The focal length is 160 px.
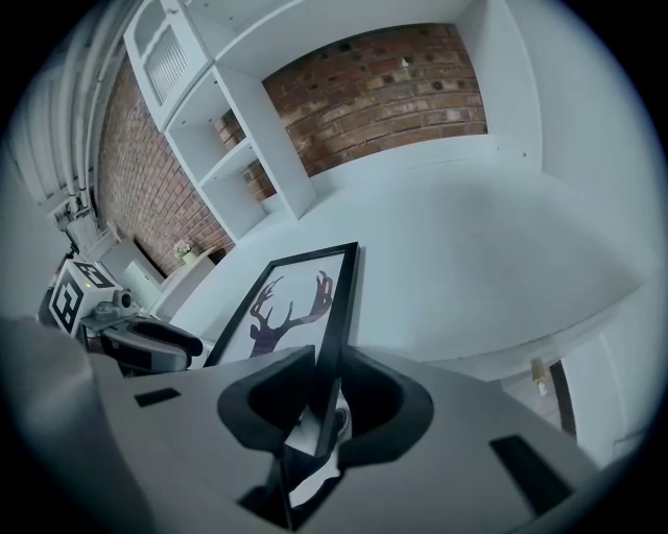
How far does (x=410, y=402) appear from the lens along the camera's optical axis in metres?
0.041

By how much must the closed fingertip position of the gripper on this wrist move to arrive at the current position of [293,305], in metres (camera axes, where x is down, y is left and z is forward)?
(-0.017, 0.029, 0.044)

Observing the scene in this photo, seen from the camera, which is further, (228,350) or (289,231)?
(289,231)

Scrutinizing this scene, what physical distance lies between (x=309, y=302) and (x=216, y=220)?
3.485 feet

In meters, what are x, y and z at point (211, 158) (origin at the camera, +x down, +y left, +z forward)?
(-0.411, 0.439, 0.427)

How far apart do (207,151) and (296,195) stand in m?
0.409

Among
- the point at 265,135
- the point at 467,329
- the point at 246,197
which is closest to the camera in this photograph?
the point at 467,329

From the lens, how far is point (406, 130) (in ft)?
1.425

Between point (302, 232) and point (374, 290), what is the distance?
24.4cm

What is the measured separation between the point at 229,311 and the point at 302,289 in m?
0.156

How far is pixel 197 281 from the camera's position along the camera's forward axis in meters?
0.816

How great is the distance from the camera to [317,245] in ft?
0.867

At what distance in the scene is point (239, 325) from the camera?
15.2 cm

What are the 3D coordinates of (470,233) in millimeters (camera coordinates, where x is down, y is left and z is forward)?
(-43, -169, 150)

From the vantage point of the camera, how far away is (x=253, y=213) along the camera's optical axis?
1.993ft

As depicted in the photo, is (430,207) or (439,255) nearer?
(439,255)

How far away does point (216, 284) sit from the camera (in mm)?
336

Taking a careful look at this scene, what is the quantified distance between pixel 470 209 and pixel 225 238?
120.0 cm

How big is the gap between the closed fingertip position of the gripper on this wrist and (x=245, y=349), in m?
0.087

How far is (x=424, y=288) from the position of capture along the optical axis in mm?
130

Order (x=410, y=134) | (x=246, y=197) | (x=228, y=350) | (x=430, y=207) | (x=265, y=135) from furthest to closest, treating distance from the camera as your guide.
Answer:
1. (x=246, y=197)
2. (x=410, y=134)
3. (x=265, y=135)
4. (x=430, y=207)
5. (x=228, y=350)

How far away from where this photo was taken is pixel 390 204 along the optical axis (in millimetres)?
275

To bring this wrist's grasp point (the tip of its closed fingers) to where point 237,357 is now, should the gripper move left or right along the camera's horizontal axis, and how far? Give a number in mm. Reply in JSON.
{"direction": "left", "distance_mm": 86}

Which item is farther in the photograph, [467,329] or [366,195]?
[366,195]

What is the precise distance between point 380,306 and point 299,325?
75mm

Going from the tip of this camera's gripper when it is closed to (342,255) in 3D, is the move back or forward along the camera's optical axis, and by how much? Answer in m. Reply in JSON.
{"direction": "forward", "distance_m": 0.074}

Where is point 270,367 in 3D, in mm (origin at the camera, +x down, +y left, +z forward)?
(51, 31, 71)
